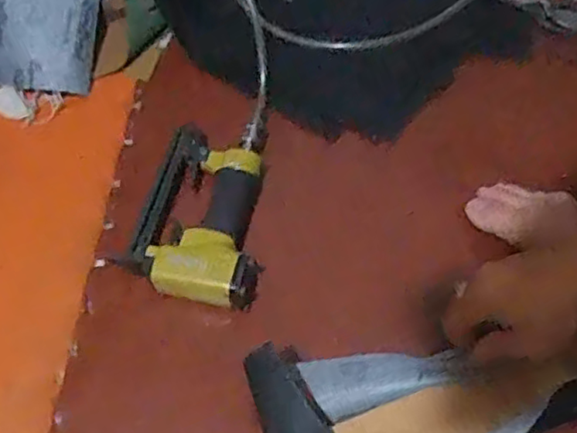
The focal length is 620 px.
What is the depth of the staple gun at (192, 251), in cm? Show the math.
Edges: (244, 141), (200, 305)
Physical size ~ 17.4 cm
Apparent size = sqrt((244 - 200)**2 + (305 - 141)**2) = 170 px
Depth = focal length * physical size / apparent size = 620 * 17.4 / 170 = 63.5 cm
